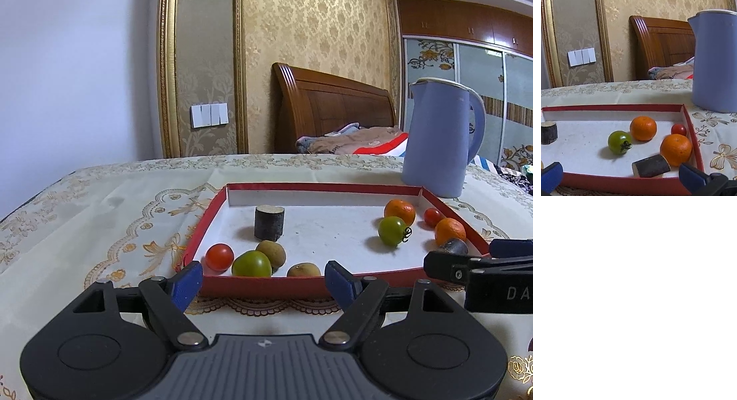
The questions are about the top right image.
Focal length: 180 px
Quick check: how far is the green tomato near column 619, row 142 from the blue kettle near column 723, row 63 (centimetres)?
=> 27.7 centimetres.
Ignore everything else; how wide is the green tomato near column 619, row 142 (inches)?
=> 1.4 inches.
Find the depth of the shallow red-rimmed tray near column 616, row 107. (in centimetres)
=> 35.0 centimetres.
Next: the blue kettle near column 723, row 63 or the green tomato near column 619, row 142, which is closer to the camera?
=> The green tomato.
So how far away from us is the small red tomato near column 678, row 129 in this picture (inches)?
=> 10.4 inches.
